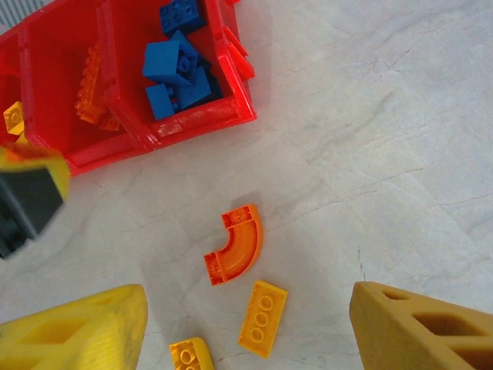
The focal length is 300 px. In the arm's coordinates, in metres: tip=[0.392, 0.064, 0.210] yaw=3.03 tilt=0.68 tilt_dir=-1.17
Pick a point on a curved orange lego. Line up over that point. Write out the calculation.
Curved orange lego: pixel (235, 245)
Where the gripper would land: (326, 248)
Offset right in the image: about -0.086 m
Offset up in the image: about 0.002 m
Image right, in the arm's axes = (cos(yaw), sin(yaw)) = (cos(3.03), sin(3.03)) = (-0.994, 0.111)
Image up, in the arm's axes = (-sin(yaw), cos(yaw)) = (-0.111, -0.994)
Move = offset right * image right + offset up * image up = -0.086 * (-0.994, 0.111) + 0.002 * (-0.111, -0.994) = (0.085, -0.012) m
New position = tip + move = (0.392, 0.064) + (0.085, -0.012) = (0.477, 0.052) m
Length of the move = sqrt(0.085^2 + (-0.012)^2) = 0.086 m
Already lined up (within 0.02 m)? 0.086 >= 0.02, so no
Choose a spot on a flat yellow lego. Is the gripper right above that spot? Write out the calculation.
Flat yellow lego: pixel (263, 318)
Where the gripper would land: (326, 248)
Offset right in the image: about -0.059 m
Offset up in the image: about -0.065 m
Image right, in the arm's axes = (cos(yaw), sin(yaw)) = (cos(3.03), sin(3.03)) = (-0.994, 0.111)
Image up, in the arm's axes = (-sin(yaw), cos(yaw)) = (-0.111, -0.994)
Move = offset right * image right + offset up * image up = -0.059 * (-0.994, 0.111) + (-0.065) * (-0.111, -0.994) = (0.066, 0.058) m
New position = tip + move = (0.392, 0.064) + (0.066, 0.058) = (0.458, 0.122) m
Length of the move = sqrt(0.066^2 + 0.058^2) = 0.088 m
Lined up (within 0.02 m)? 0.088 >= 0.02, so no
